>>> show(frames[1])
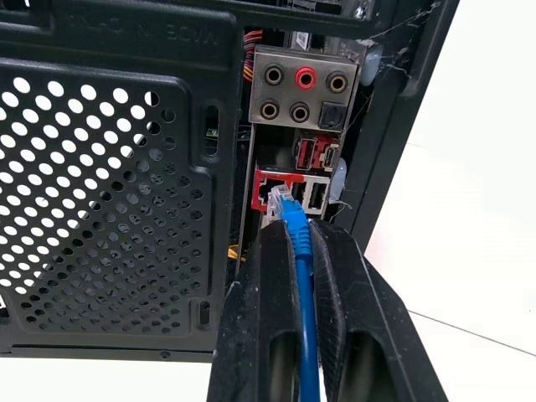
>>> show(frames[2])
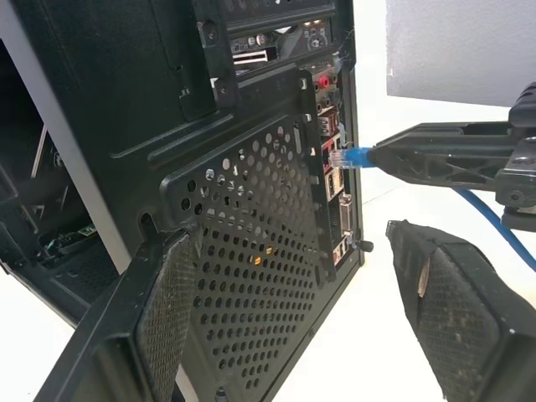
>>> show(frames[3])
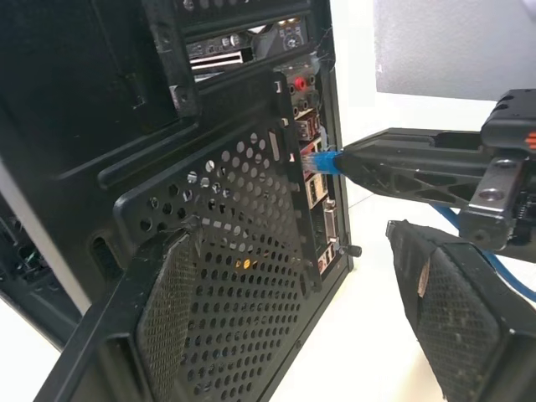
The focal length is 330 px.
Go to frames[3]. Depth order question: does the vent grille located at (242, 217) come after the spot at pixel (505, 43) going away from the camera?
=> no
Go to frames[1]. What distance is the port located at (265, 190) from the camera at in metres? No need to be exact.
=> 0.14m
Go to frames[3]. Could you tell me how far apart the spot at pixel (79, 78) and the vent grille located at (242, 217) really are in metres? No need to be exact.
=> 0.09m
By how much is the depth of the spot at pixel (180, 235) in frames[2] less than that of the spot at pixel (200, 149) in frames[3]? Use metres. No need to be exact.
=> 0.04m
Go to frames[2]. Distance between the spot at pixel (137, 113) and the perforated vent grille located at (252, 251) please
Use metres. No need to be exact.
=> 0.09m
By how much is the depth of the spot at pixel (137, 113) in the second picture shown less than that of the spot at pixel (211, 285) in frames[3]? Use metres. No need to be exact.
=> 0.04m
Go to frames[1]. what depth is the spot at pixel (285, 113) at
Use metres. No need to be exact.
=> 0.13m
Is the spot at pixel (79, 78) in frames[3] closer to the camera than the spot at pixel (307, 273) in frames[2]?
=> yes
